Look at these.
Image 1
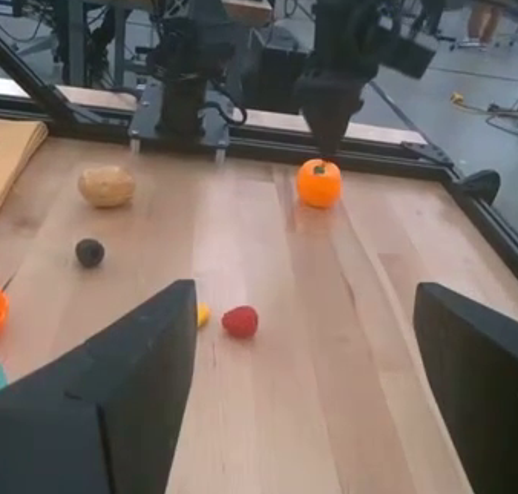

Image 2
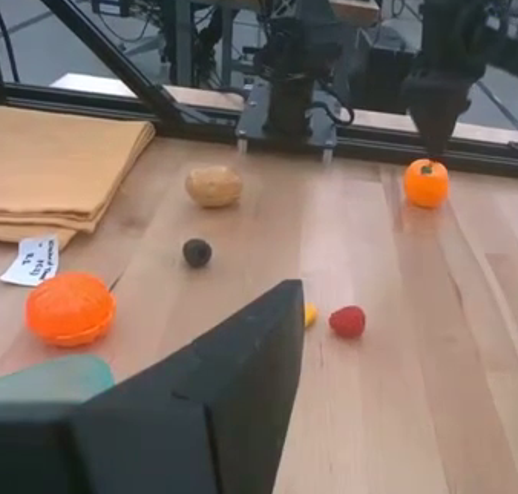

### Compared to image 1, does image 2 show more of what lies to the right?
No.

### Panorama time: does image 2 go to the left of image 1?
Yes.

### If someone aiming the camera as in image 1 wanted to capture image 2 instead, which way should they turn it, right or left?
Left.

